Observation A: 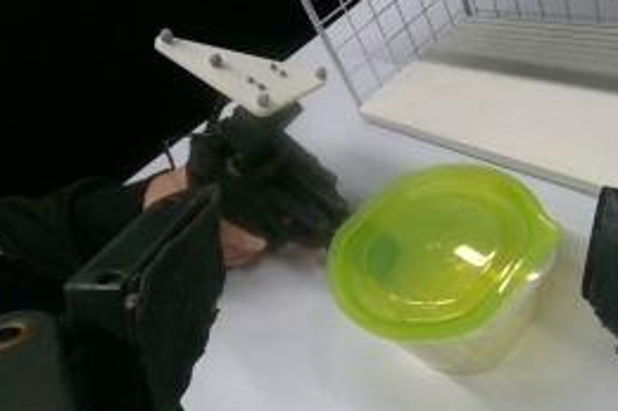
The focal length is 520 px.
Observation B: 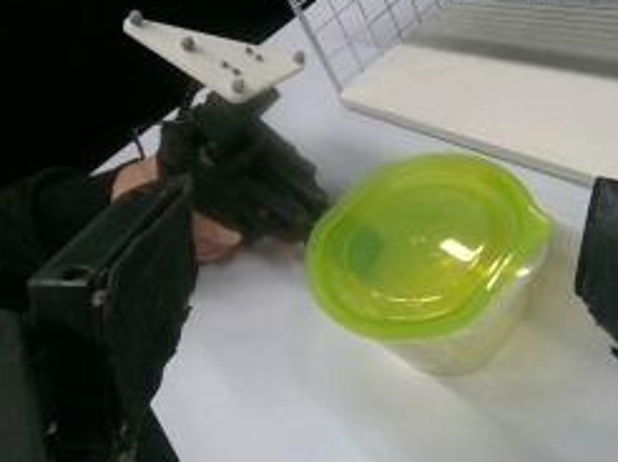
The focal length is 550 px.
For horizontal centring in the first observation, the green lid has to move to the left.
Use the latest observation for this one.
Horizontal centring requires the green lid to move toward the left.
